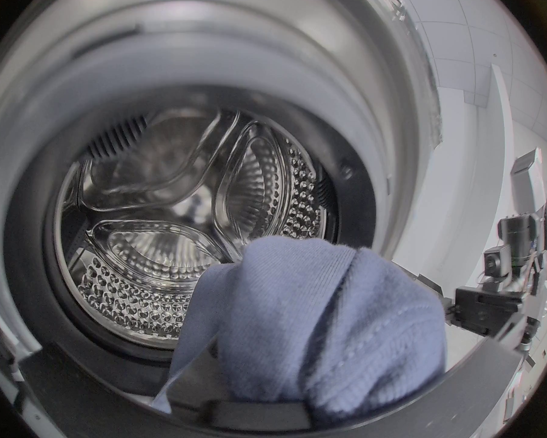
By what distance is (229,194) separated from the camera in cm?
36.3

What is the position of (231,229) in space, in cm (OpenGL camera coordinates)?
(-10.8, -2.8, -40.0)

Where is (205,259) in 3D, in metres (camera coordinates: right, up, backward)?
(-0.183, -0.109, -0.393)

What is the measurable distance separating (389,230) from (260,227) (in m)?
0.332

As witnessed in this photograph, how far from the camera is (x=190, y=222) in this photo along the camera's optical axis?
33.9 centimetres

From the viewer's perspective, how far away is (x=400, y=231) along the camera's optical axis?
0.213 m

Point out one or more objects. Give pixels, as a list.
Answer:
- cloth [316,314]
- steel drum [159,229]

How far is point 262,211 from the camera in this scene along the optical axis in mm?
441

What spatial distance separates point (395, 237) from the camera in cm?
21.2

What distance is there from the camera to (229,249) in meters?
0.418

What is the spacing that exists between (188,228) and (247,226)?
154 millimetres

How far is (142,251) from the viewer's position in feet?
1.000

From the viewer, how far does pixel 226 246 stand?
410mm

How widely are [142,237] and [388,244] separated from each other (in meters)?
0.496
